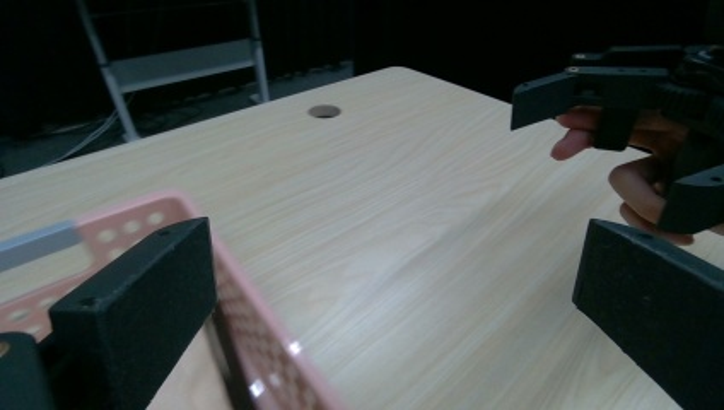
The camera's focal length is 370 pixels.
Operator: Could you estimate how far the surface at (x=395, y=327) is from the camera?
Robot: 274 mm.
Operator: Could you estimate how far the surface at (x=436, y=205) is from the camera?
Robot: 387 mm.
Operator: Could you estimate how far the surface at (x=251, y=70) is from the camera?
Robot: 2546 mm.
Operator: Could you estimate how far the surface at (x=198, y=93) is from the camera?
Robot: 2398 mm.
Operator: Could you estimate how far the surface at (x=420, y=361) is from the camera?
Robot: 253 mm.
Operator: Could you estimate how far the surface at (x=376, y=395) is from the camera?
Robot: 234 mm.
